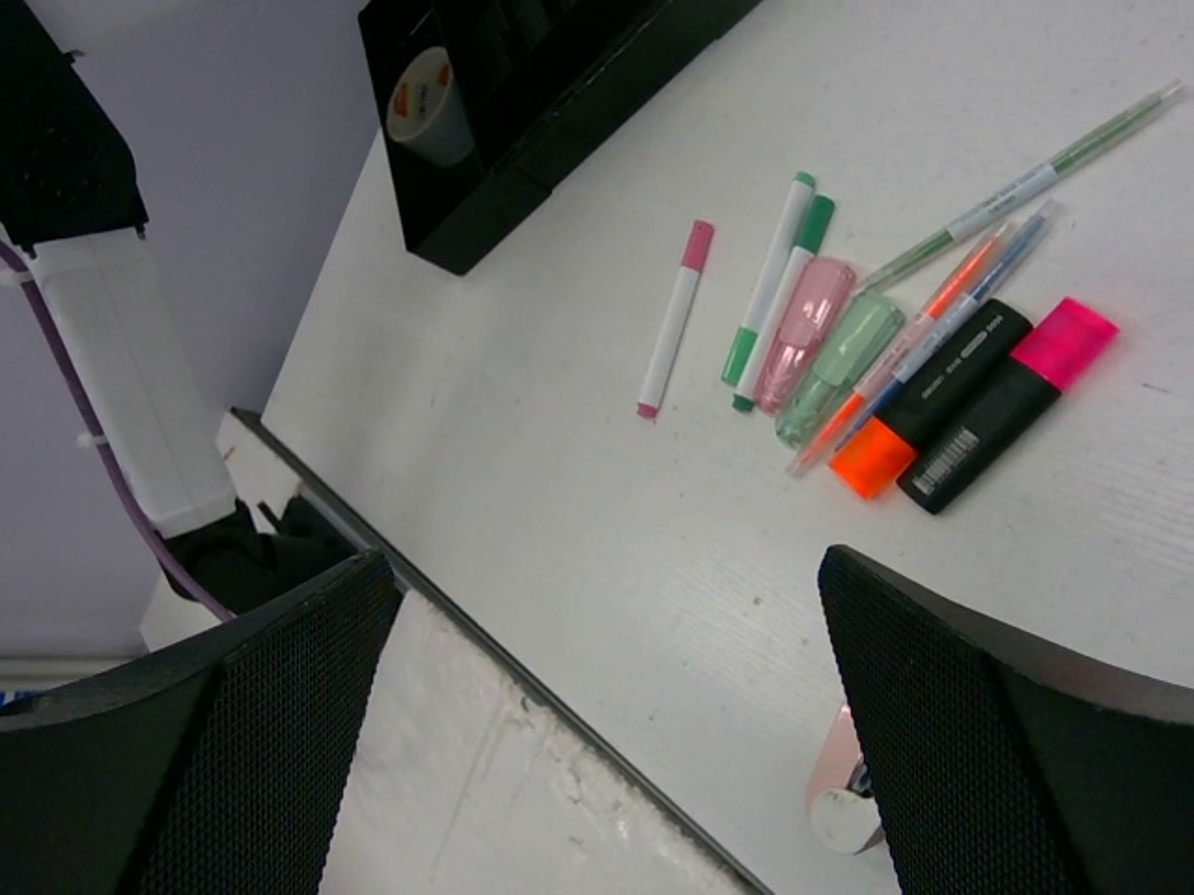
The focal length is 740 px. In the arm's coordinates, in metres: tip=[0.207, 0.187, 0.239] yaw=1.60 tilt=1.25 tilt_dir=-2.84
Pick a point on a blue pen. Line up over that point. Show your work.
Blue pen: at (1027, 241)
Where the gripper would land: (937, 612)
Gap right in the image ≈ 0.059 m
Gap up in the image ≈ 0.160 m
Image right, in the arm's axes = (cos(yaw), sin(yaw)) = (cos(1.60), sin(1.60)) = (-0.029, 1.000)
Image up, in the arm's axes = (-sin(yaw), cos(yaw)) = (-1.000, -0.029)
Move = gap right × image right + gap up × image up = 0.059 × (-0.029, 1.000) + 0.160 × (-1.000, -0.029) = (-0.162, 0.054) m
New position = tip + move = (0.207, 0.187) + (-0.162, 0.054) = (0.045, 0.241) m
Distance to move = √((-0.162)² + 0.054²) = 0.171 m
Lined up to begin with (within 0.02 m)? 0.171 ≥ 0.02, so no
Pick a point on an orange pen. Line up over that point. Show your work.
Orange pen: at (984, 252)
Where the gripper would land: (937, 612)
Gap right in the image ≈ 0.041 m
Gap up in the image ≈ 0.160 m
Image right, in the arm's axes = (cos(yaw), sin(yaw)) = (cos(1.60), sin(1.60)) = (-0.029, 1.000)
Image up, in the arm's axes = (-sin(yaw), cos(yaw)) = (-1.000, -0.029)
Move = gap right × image right + gap up × image up = 0.041 × (-0.029, 1.000) + 0.160 × (-1.000, -0.029) = (-0.161, 0.036) m
New position = tip + move = (0.207, 0.187) + (-0.161, 0.036) = (0.046, 0.223) m
Distance to move = √((-0.161)² + 0.036²) = 0.165 m
Lined up to begin with (within 0.02 m)? 0.165 ≥ 0.02, so no
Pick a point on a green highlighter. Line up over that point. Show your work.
Green highlighter: at (872, 317)
Where the gripper would land: (937, 612)
Gap right in the image ≈ -0.011 m
Gap up in the image ≈ 0.140 m
Image right, in the arm's axes = (cos(yaw), sin(yaw)) = (cos(1.60), sin(1.60)) = (-0.029, 1.000)
Image up, in the arm's axes = (-sin(yaw), cos(yaw)) = (-1.000, -0.029)
Move = gap right × image right + gap up × image up = -0.011 × (-0.029, 1.000) + 0.140 × (-1.000, -0.029) = (-0.140, -0.015) m
New position = tip + move = (0.207, 0.187) + (-0.140, -0.015) = (0.067, 0.172) m
Distance to move = √((-0.140)² + (-0.015)²) = 0.141 m
Lined up to begin with (within 0.02 m)? 0.141 ≥ 0.02, so no
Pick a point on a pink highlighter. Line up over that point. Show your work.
Pink highlighter: at (827, 280)
Where the gripper would land: (937, 612)
Gap right in the image ≈ -0.031 m
Gap up in the image ≈ 0.168 m
Image right, in the arm's axes = (cos(yaw), sin(yaw)) = (cos(1.60), sin(1.60)) = (-0.029, 1.000)
Image up, in the arm's axes = (-sin(yaw), cos(yaw)) = (-1.000, -0.029)
Move = gap right × image right + gap up × image up = -0.031 × (-0.029, 1.000) + 0.168 × (-1.000, -0.029) = (-0.167, -0.036) m
New position = tip + move = (0.207, 0.187) + (-0.167, -0.036) = (0.040, 0.151) m
Distance to move = √((-0.167)² + (-0.036)²) = 0.171 m
Lined up to begin with (within 0.02 m)? 0.171 ≥ 0.02, so no
